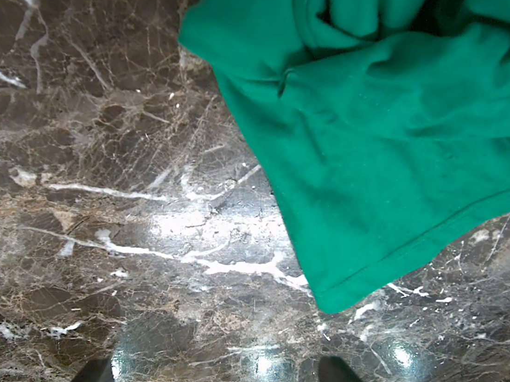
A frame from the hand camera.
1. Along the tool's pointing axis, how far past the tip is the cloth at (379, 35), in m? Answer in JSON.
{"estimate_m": 0.113}
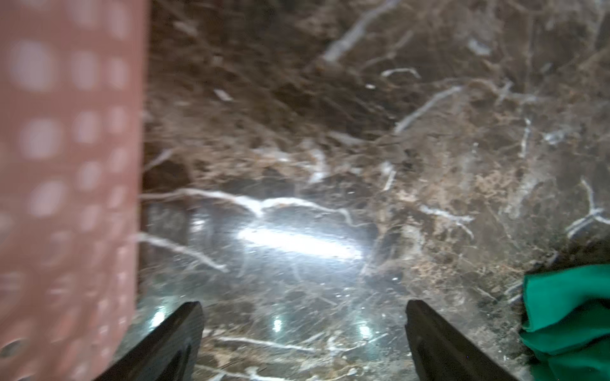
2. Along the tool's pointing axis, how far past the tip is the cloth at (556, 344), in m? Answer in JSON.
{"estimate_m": 0.060}
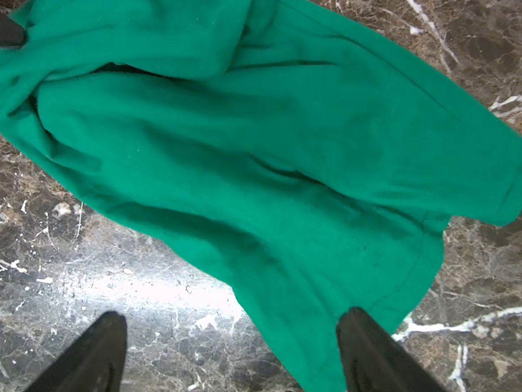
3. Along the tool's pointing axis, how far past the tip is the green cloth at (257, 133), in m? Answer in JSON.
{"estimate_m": 0.157}
